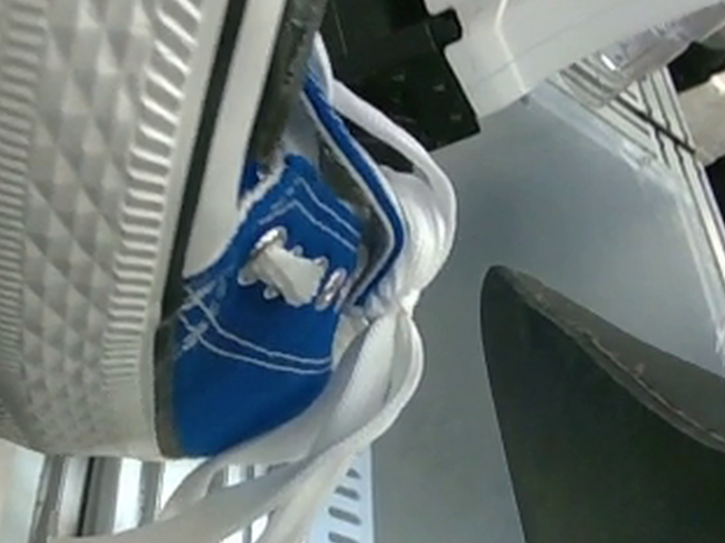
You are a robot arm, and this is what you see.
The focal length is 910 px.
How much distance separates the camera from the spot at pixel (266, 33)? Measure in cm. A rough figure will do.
9
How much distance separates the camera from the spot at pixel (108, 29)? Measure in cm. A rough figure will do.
8
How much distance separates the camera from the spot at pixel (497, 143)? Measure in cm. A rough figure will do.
68
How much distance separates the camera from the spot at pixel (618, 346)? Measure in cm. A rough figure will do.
11
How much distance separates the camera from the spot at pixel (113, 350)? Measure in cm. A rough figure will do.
10
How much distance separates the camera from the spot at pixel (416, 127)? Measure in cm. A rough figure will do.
36
